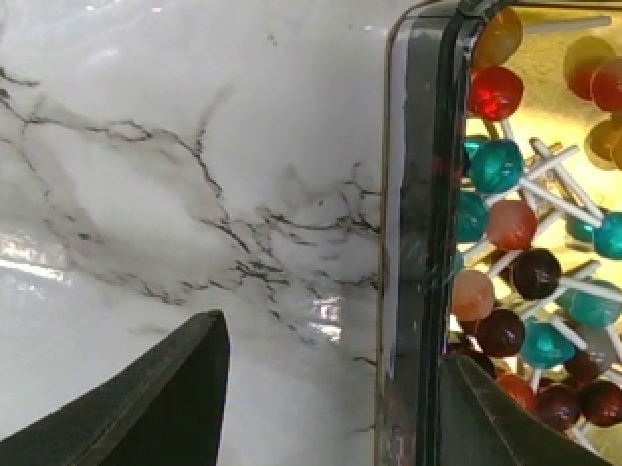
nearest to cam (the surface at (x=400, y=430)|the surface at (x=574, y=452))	The surface at (x=574, y=452).
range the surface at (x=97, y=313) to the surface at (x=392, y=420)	8cm.
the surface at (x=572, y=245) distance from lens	22cm.
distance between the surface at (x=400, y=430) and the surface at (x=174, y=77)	11cm.
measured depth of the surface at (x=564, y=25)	21cm.
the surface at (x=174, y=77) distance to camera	20cm.
